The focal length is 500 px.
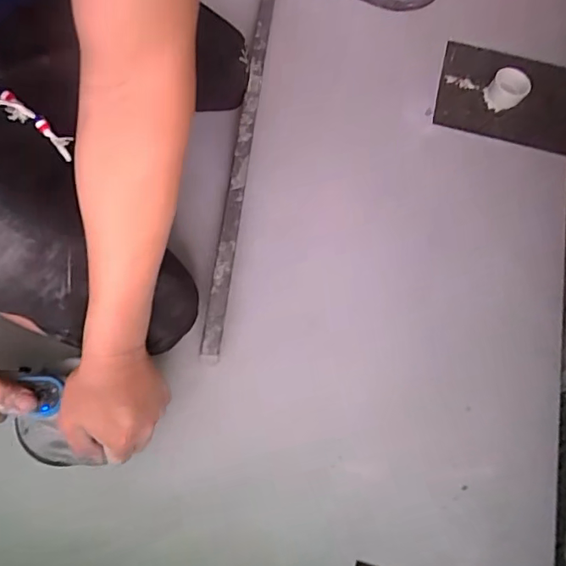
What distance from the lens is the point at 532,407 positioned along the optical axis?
61.7 cm

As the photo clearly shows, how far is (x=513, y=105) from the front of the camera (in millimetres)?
760

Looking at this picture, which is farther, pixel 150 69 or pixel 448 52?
pixel 448 52

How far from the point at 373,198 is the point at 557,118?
12.47 inches

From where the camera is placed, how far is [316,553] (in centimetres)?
54.6

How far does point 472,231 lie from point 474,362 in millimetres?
190

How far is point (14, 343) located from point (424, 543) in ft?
1.764

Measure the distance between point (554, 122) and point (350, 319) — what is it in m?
0.455

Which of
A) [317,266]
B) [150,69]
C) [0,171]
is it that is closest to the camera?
[150,69]

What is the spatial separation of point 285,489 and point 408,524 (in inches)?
5.72

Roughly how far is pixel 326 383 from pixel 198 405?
0.557 ft

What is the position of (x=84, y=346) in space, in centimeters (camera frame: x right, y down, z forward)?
(-18.0, 5.7, 44.9)

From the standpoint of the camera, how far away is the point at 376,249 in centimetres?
77.2

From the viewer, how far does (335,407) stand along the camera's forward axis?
2.062 ft

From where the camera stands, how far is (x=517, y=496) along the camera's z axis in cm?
55.1

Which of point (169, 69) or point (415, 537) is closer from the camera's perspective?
point (169, 69)

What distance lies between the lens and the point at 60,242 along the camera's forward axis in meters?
0.452

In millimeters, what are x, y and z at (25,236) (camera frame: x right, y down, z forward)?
(-228, -41, 439)

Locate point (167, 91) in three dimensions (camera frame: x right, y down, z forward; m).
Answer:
(-0.081, -0.135, 0.349)

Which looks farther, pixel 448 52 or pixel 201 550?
pixel 448 52

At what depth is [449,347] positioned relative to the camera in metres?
0.697

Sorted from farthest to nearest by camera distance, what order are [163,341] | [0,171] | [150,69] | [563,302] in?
1. [563,302]
2. [163,341]
3. [0,171]
4. [150,69]

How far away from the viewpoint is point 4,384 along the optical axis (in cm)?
46.3
